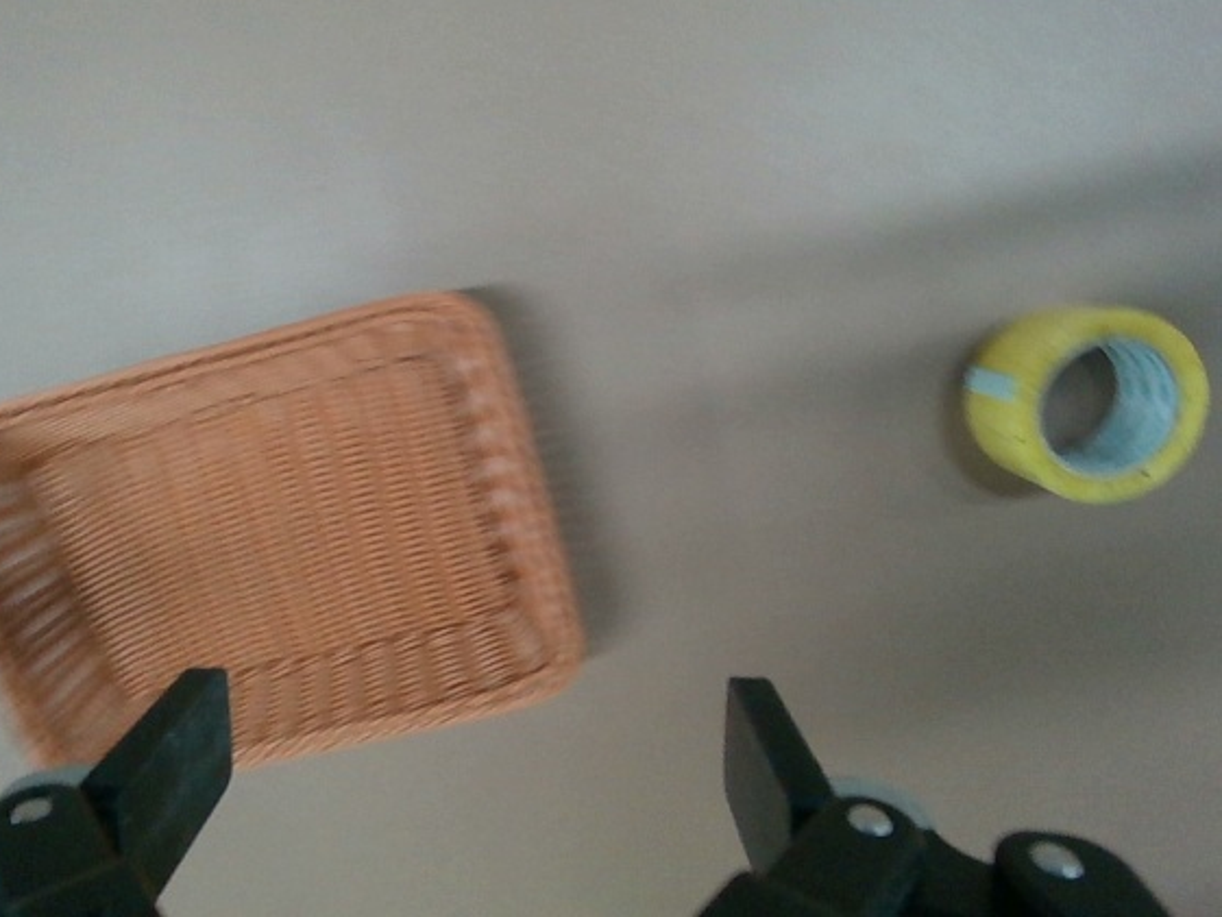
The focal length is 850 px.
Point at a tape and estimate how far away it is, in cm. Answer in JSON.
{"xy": [1013, 425], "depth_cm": 47.2}
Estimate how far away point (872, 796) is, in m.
0.109
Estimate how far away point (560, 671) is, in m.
0.482
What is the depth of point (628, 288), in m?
0.505
